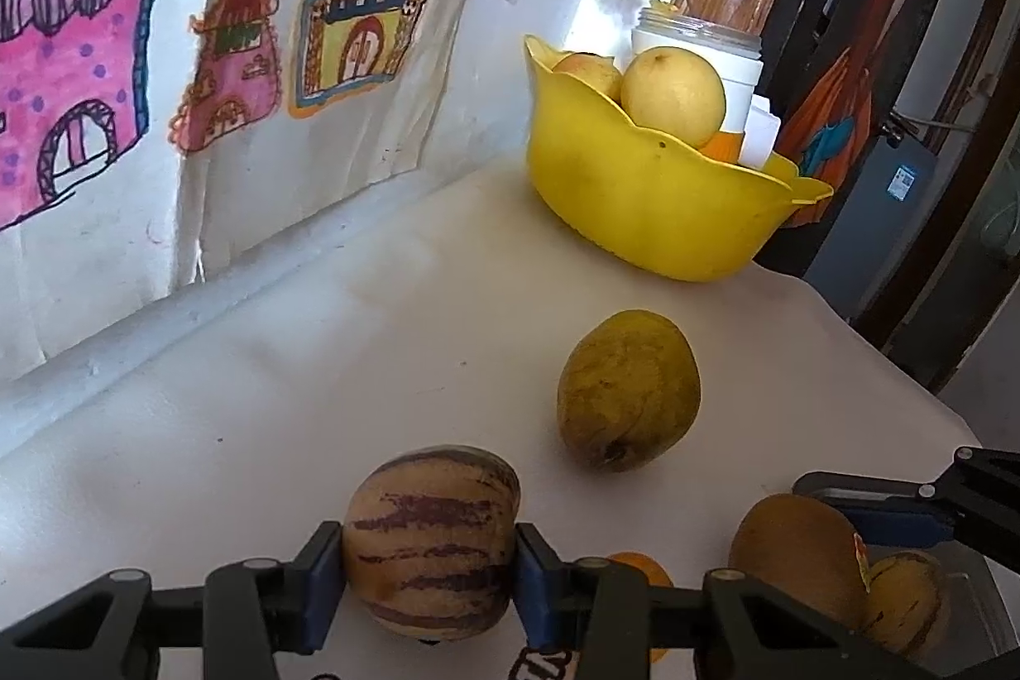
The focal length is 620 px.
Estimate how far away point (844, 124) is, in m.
0.814
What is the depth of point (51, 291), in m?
0.136
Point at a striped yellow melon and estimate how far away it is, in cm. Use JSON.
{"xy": [427, 530], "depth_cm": 13.6}
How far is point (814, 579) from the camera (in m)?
0.157
